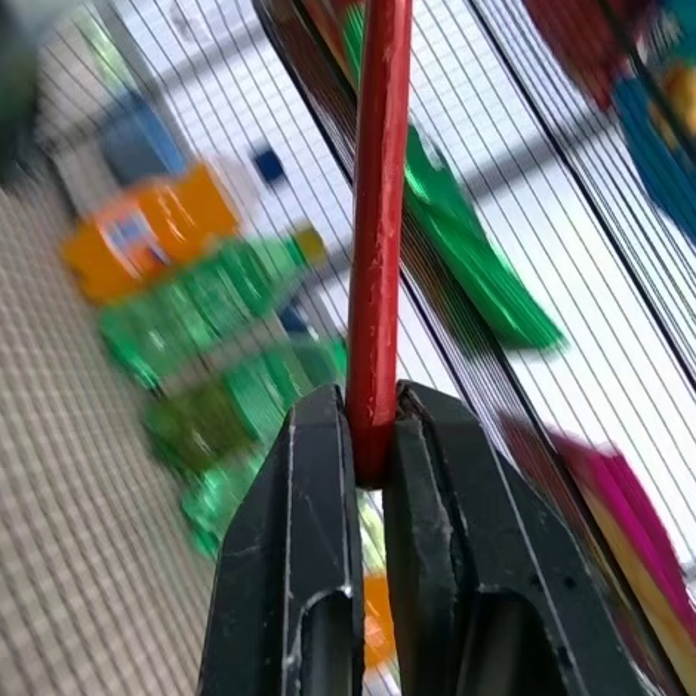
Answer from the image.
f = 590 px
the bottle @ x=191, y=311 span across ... 5.4 centimeters
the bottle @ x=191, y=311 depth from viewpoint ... 39.4 centimeters
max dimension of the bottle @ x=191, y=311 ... 16.8 centimeters
